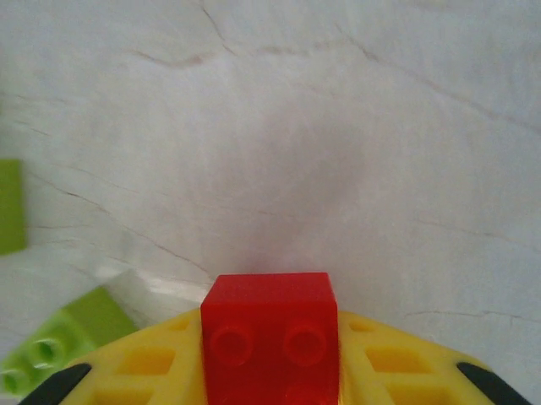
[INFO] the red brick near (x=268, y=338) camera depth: 7.7 cm
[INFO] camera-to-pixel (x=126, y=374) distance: 6.1 cm
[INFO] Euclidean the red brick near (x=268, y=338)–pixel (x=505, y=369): 7.6 cm
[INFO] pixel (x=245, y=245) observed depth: 10.4 cm
